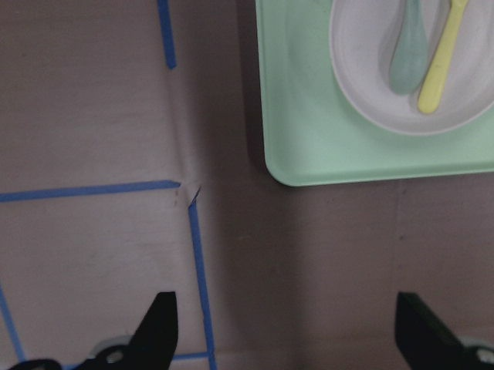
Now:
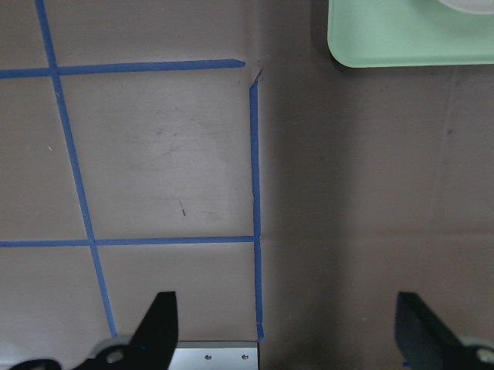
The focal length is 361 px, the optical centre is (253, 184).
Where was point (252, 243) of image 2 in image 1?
[205, 359]
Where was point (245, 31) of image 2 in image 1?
[178, 153]
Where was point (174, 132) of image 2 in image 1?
[109, 254]
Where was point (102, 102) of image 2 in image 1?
[26, 230]
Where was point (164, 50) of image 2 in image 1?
[91, 175]
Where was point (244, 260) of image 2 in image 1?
out of view
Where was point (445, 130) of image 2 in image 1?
[397, 236]
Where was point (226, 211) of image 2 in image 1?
hidden
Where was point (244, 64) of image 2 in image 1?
[179, 184]
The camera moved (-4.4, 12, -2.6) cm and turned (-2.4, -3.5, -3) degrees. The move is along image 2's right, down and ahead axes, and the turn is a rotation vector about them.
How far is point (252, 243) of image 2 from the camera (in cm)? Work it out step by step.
In image 1: (205, 359)
Lens distortion: small
Corrected for the turn = (205, 359) rotated by (2.4, 3.5, 3) degrees = (220, 337)
Disparity in y = 337 - 243 = 94 px
Pixels from centre = 337 - 184 = 153 px
Depth = (focal length * move down - pixels from centre * move ahead) / disparity = (361 * 12 - 153 * (-2.6)) / 94 = (4332 - (-397.8)) / 94 = 4729.8 / 94 = 50.3 cm
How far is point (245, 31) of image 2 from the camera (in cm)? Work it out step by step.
In image 1: (178, 153)
Lens distortion: small
Corrected for the turn = (178, 153) rotated by (2.4, 3.5, 3) degrees = (203, 135)
Disparity in y = 135 - 31 = 104 px
Pixels from centre = 135 - 184 = -49 px
Depth = (focal length * move down - pixels from centre * move ahead) / disparity = (361 * 12 - (-49) * (-2.6)) / 104 = (4332 - 127.4) / 104 = 4204.6 / 104 = 40.4 cm
